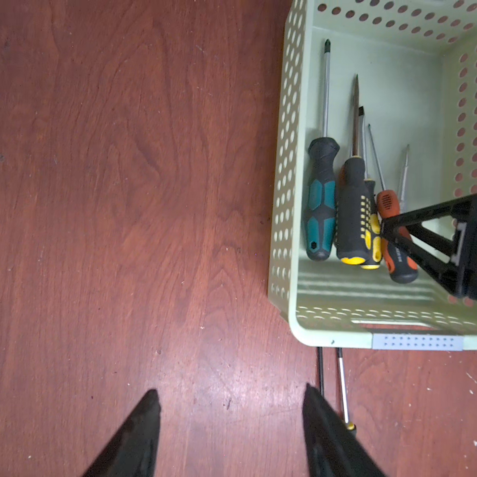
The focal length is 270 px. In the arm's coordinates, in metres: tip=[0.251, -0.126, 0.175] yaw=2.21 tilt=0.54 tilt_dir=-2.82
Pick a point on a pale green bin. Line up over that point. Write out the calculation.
Pale green bin: at (418, 48)
Spot straight below the gripper: (204, 304)
Error right in the picture ≈ 0.234 m
Error up in the picture ≈ 0.254 m
Picture right, in the arm's axes = (cos(yaw), sin(yaw)) = (cos(2.21), sin(2.21)) = (-0.597, 0.803)
Picture up, in the arm's axes = (-sin(yaw), cos(yaw)) = (-0.803, -0.597)
Move = error right * picture right + error up * picture up = 0.234 * (-0.597, 0.803) + 0.254 * (-0.803, -0.597) = (-0.344, 0.036) m
Goal = tip + move = (0.251, -0.126) + (-0.344, 0.036) = (-0.093, -0.090) m
Distance to move = sqrt((-0.344)^2 + 0.036^2) = 0.346 m
Already lined up (within 0.02 m)? 0.346 >= 0.02, so no
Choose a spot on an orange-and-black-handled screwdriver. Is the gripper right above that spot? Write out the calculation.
Orange-and-black-handled screwdriver: at (402, 267)
Spot straight below the gripper: (204, 304)
Error right in the picture ≈ 0.183 m
Error up in the picture ≈ 0.032 m
Picture right, in the arm's axes = (cos(yaw), sin(yaw)) = (cos(2.21), sin(2.21)) = (-0.597, 0.803)
Picture up, in the arm's axes = (-sin(yaw), cos(yaw)) = (-0.803, -0.597)
Move = error right * picture right + error up * picture up = 0.183 * (-0.597, 0.803) + 0.032 * (-0.803, -0.597) = (-0.135, 0.128) m
Goal = tip + move = (0.251, -0.126) + (-0.135, 0.128) = (0.116, 0.002) m
Distance to move = sqrt((-0.135)^2 + 0.128^2) = 0.186 m
Lined up (within 0.02 m)? 0.186 >= 0.02, so no
